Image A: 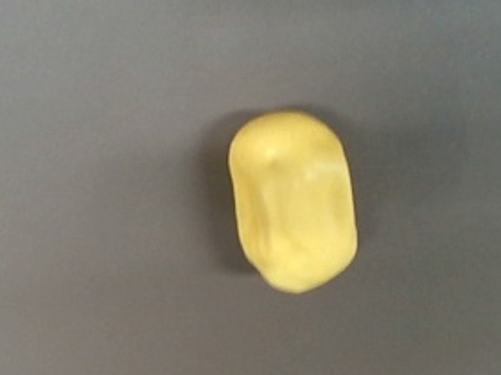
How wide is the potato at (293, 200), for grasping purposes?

~0.055 m

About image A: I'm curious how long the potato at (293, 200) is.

~0.086 m

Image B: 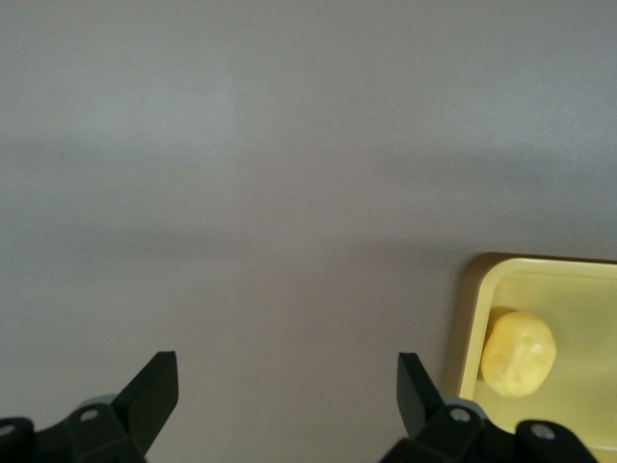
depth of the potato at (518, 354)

~0.366 m

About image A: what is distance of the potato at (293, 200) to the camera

~0.308 m

